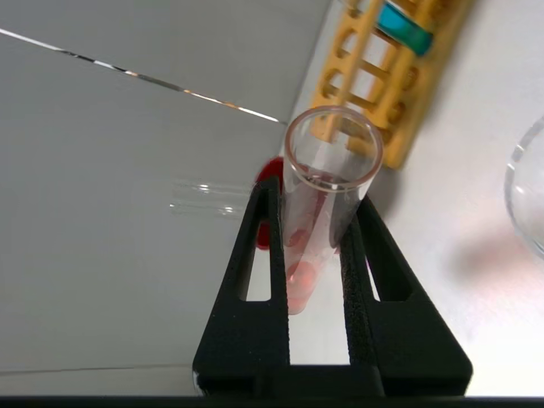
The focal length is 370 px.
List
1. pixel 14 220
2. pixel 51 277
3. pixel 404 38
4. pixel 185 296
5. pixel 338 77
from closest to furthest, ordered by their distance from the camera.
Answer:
pixel 404 38 < pixel 338 77 < pixel 14 220 < pixel 51 277 < pixel 185 296

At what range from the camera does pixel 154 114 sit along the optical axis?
419 mm

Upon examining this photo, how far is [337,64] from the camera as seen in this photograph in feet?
0.884

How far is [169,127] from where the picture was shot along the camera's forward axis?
1.420 ft

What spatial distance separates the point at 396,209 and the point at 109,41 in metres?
0.328

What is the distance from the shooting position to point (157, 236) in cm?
48.2

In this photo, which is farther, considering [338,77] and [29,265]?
[29,265]

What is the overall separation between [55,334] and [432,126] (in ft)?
1.658

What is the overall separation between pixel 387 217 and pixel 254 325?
0.264 meters

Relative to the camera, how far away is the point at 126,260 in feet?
1.564

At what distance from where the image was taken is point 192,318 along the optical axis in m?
0.559

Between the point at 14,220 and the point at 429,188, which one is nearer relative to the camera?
the point at 429,188

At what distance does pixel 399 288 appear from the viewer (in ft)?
0.287

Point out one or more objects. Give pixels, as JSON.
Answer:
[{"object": "red tube", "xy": [321, 192]}]

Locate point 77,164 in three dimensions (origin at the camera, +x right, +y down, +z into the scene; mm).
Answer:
(-215, -44, 406)

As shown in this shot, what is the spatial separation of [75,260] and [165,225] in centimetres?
11.4

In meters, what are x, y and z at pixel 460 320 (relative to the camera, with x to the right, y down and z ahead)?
(0.129, 0.079, 0.247)

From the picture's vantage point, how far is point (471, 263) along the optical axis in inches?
9.77
